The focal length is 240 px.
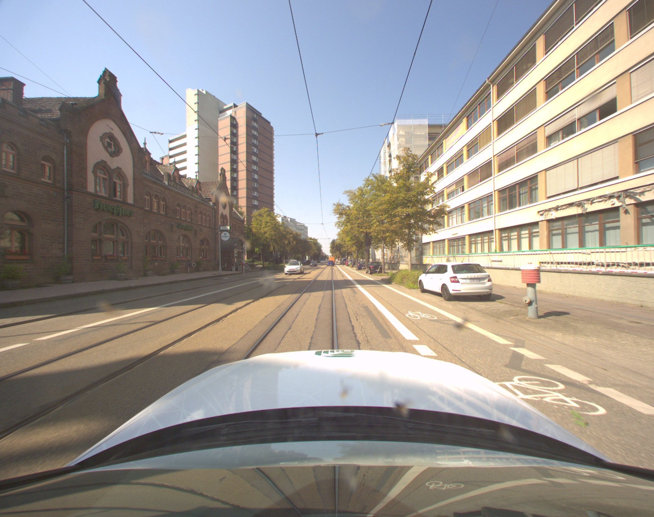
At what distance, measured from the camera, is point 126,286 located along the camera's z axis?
44.7 feet

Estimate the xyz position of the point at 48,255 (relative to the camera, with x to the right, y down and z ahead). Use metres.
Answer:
(-14.96, -0.07, 12.93)

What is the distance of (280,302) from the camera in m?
9.00

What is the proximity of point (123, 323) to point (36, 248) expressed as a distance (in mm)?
11711

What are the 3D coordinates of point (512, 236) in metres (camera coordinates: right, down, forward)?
(18.50, -2.07, 25.07)

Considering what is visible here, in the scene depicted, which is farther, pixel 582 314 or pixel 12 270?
pixel 12 270

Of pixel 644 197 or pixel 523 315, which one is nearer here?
pixel 523 315

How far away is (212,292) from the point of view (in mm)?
12710

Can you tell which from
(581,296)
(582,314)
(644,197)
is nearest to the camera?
(582,314)

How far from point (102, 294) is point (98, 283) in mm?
3961

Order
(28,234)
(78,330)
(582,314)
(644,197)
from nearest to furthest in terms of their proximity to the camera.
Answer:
(78,330) → (582,314) → (28,234) → (644,197)

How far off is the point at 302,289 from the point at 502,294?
9.09 m

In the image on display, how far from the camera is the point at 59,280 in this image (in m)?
13.4

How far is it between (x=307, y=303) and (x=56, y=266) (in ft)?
48.6

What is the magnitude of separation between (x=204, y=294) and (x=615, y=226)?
83.3 feet

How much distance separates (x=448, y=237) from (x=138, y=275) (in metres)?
38.1

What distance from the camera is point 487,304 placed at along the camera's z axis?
847 centimetres

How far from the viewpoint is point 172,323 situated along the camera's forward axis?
6.13 m

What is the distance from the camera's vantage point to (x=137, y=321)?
21.0 ft

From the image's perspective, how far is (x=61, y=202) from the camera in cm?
1365

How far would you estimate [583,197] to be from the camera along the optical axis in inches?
685

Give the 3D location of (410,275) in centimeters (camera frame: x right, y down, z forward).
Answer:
(473, 109, 1470)

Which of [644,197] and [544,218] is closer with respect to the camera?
[644,197]
